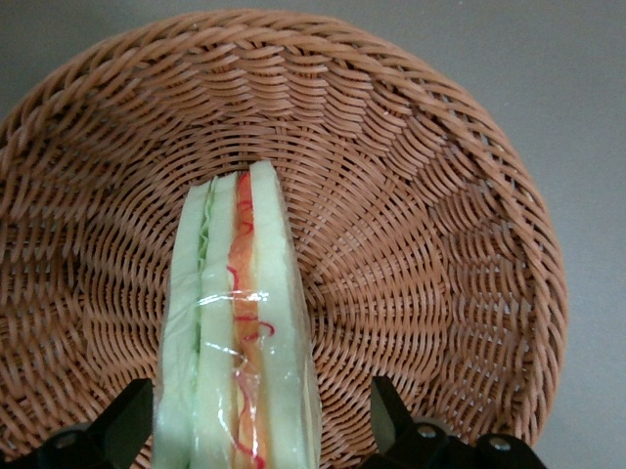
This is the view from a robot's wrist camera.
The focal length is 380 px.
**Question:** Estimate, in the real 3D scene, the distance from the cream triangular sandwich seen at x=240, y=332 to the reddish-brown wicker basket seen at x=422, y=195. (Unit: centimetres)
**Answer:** The real-world distance between the cream triangular sandwich seen at x=240, y=332 and the reddish-brown wicker basket seen at x=422, y=195 is approximately 12.2 centimetres.

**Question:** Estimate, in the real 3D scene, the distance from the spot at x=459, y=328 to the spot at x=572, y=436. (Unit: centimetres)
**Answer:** The real-world distance between the spot at x=459, y=328 and the spot at x=572, y=436 is approximately 11.9 centimetres.

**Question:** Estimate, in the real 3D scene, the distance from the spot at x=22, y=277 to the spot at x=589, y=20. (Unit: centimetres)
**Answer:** The real-world distance between the spot at x=22, y=277 and the spot at x=589, y=20 is approximately 33.3 centimetres.

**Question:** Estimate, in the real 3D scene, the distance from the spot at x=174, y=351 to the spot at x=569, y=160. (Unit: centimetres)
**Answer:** The real-world distance between the spot at x=174, y=351 and the spot at x=569, y=160 is approximately 23.1 centimetres.

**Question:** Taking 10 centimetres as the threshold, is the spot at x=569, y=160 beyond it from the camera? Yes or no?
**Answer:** yes

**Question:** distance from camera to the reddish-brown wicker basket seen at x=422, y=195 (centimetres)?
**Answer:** In this image, the depth of the reddish-brown wicker basket seen at x=422, y=195 is roughly 20.3 centimetres.

